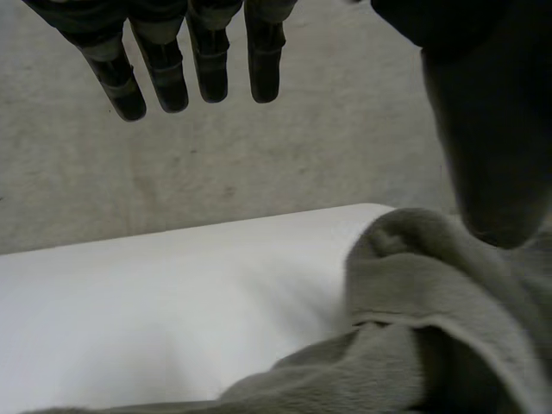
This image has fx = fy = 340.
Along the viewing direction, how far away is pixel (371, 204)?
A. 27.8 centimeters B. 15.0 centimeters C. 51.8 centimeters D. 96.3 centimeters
D
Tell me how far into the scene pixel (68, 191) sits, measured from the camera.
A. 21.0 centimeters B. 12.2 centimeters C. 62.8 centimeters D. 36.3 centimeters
C
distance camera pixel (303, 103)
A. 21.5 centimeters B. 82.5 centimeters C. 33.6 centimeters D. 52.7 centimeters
B
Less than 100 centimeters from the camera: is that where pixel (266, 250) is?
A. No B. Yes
B
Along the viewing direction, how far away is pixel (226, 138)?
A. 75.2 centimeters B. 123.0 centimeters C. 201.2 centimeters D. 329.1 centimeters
A
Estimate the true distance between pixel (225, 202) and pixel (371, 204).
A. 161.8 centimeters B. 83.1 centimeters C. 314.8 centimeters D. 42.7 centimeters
D
